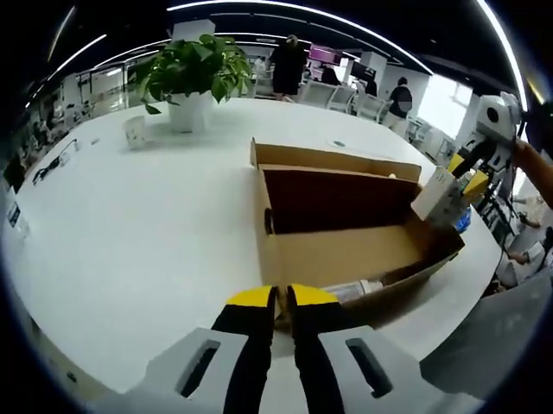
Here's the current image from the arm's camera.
- closer to camera: the spot at pixel (219, 305) or the spot at pixel (309, 77)?
- Comparing how far the spot at pixel (219, 305) and the spot at pixel (309, 77) are from the camera, the nearer is the spot at pixel (219, 305).
- Hey, which is nearer the camera, the spot at pixel (349, 249) or the spot at pixel (249, 341)?
- Of the spot at pixel (349, 249) and the spot at pixel (249, 341), the camera is closer to the spot at pixel (249, 341).
- Depth reading at the spot at pixel (208, 254)?
- The depth at the spot at pixel (208, 254) is 210 millimeters.
- how far away is the spot at pixel (219, 305) from the spot at pixel (360, 235)
- The spot at pixel (219, 305) lies at a distance from the spot at pixel (360, 235) of about 227 millimeters.
- Give the depth of the spot at pixel (360, 235) relative to the camera.
- The distance between the lens and the spot at pixel (360, 235) is 271 millimeters.
- Need depth of the spot at pixel (283, 197) from the camera.
- Relative to the camera, the spot at pixel (283, 197) sits at a depth of 233 millimeters.
- how far away is the spot at pixel (208, 254) from the spot at pixel (309, 77)
- A string stretched from the spot at pixel (309, 77) to the spot at pixel (208, 254) would measure 3524 millimeters.
